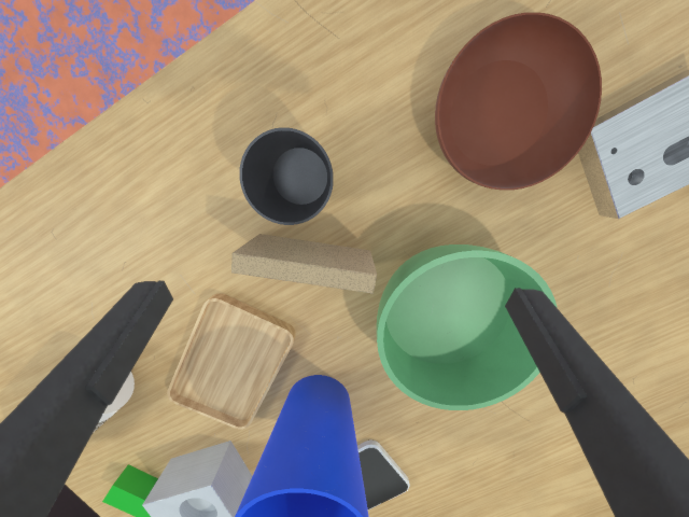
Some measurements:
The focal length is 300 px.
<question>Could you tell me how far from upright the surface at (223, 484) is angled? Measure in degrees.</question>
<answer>about 0 degrees</answer>
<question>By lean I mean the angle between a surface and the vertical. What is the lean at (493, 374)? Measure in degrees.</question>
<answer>about 8 degrees</answer>
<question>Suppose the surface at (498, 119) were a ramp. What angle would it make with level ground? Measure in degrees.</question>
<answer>about 0 degrees</answer>
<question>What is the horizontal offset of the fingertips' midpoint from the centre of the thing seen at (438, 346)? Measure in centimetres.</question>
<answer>about 11.5 cm</answer>
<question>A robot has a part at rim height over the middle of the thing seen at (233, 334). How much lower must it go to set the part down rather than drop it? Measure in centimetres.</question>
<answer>about 0.8 cm</answer>
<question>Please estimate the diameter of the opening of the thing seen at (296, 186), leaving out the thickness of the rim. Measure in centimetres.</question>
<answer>about 5.2 cm</answer>
